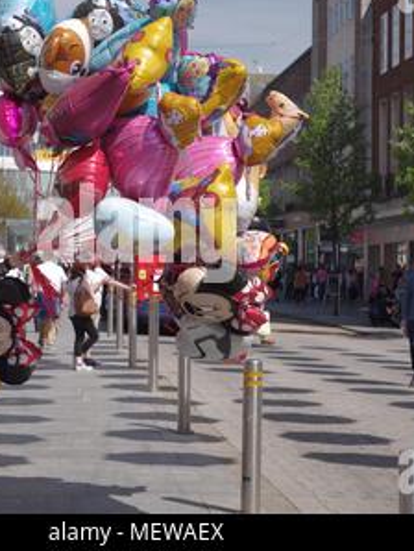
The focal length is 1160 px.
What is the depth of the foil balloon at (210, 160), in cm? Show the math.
Edges: (177, 161), (239, 161)
Physical span ~ 32.2 cm
Span in pixels = 239 - 177 = 62 px
Depth = focal length * physical span / span in pixels = 1160 * 32.2 / 62 = 602.5 cm
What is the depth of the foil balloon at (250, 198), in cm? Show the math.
Edges: (250, 167), (243, 231)
Physical span ~ 33.8 cm
Span in pixels = sqrt((250 - 243)**2 + (231 - 167)**2) = 64 px
Depth = focal length * physical span / span in pixels = 1160 * 33.8 / 64 = 612.6 cm
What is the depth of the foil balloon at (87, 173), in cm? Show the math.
Edges: (59, 194), (107, 162)
Physical span ~ 29.1 cm
Span in pixels = sqrt((107 - 59)**2 + (194 - 162)**2) = 58 px
Depth = focal length * physical span / span in pixels = 1160 * 29.1 / 58 = 582.0 cm
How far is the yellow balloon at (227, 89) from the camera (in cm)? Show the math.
Edges: (233, 58), (205, 120)
Physical span ~ 35.7 cm
Span in pixels = sqrt((233 - 205)**2 + (120 - 58)**2) = 68 px
Depth = focal length * physical span / span in pixels = 1160 * 35.7 / 68 = 609.0 cm
